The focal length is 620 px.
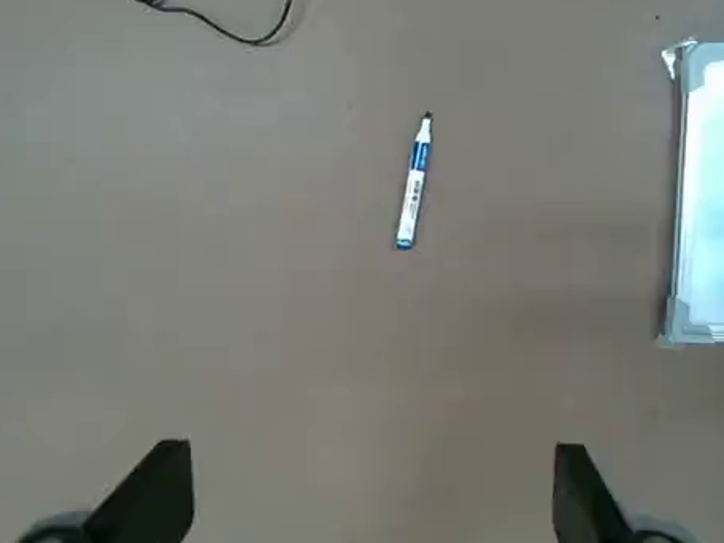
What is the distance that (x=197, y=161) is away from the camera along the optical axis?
24.89 inches

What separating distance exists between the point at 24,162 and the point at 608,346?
631 mm

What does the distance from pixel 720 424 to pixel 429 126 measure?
0.44m

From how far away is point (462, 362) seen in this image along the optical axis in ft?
2.12

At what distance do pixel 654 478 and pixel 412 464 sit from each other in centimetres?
26.5

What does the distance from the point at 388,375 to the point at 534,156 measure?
0.893 feet

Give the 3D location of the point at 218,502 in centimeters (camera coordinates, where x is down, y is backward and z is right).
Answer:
(25.6, -70.2, -15.8)

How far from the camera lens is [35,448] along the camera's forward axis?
710 mm

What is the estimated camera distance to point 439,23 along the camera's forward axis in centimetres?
58.4

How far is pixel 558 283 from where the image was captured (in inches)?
24.46

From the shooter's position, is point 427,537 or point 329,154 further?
point 427,537

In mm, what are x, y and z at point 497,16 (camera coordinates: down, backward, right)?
(-246, -578, 131)

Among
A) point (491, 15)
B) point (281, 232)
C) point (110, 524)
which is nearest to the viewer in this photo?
point (110, 524)

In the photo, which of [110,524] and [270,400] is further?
[270,400]

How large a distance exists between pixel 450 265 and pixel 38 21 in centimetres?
47.4

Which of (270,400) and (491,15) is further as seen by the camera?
(270,400)

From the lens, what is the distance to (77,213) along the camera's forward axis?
0.65 meters

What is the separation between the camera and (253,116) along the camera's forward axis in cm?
61.8

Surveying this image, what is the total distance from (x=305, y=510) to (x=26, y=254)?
404 millimetres

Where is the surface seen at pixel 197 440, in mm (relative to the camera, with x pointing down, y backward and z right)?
(184, -690, -177)

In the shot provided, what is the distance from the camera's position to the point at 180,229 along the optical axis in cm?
64.7

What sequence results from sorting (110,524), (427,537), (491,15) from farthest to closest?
(427,537) > (491,15) > (110,524)

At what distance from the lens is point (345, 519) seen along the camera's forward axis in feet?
2.27
